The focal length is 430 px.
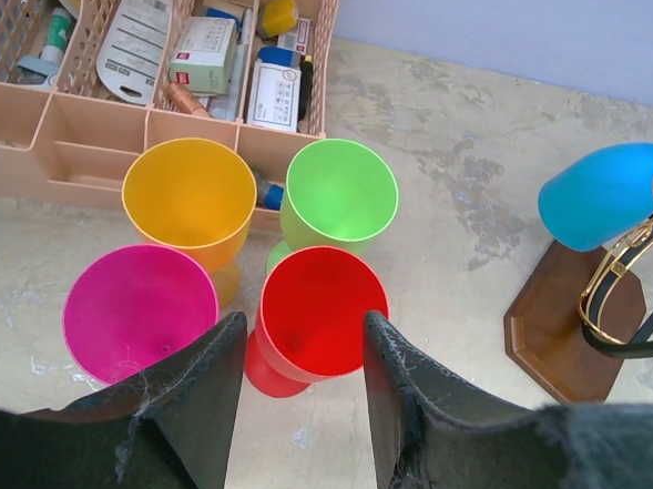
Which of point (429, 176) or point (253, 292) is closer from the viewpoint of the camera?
point (253, 292)

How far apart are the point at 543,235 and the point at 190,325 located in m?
0.449

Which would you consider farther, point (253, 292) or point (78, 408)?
point (253, 292)

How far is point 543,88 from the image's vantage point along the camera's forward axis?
0.674 metres

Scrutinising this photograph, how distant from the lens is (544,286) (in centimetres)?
49.9

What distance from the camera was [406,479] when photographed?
2.94 inches

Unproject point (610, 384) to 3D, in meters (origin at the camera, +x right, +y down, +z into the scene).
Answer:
(0.313, 0.154, 0.468)

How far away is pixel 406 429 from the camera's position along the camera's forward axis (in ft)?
0.241

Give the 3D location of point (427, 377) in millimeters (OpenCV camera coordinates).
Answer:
(20, 27, 87)

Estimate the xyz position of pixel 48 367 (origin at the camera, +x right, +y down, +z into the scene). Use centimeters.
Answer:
(-23.5, 10.4, 36.0)

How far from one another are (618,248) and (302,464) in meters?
0.450

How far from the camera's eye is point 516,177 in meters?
0.579

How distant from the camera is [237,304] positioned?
0.420 meters

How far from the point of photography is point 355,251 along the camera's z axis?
31.0 cm

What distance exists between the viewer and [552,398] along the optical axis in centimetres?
45.8

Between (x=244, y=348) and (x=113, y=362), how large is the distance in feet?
0.604

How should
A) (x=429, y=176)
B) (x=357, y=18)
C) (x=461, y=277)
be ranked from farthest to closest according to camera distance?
1. (x=357, y=18)
2. (x=429, y=176)
3. (x=461, y=277)

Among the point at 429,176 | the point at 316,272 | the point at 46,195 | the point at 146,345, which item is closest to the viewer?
the point at 316,272

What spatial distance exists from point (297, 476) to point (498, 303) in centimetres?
28.6

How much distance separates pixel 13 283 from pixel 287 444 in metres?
0.283

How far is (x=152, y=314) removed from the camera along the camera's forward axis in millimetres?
321

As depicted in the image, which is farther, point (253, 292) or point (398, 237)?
point (398, 237)

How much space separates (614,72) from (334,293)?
2.105 feet
